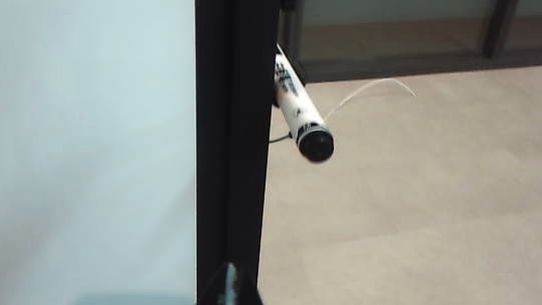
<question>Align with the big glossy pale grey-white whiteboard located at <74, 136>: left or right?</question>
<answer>Left.</answer>
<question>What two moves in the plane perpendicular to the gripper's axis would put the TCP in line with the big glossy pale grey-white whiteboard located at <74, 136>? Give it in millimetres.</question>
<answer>Move 94 mm to the left and 54 mm down.</answer>
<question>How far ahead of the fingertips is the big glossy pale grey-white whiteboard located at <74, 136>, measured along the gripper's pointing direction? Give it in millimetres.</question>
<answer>Close to 117 mm.</answer>
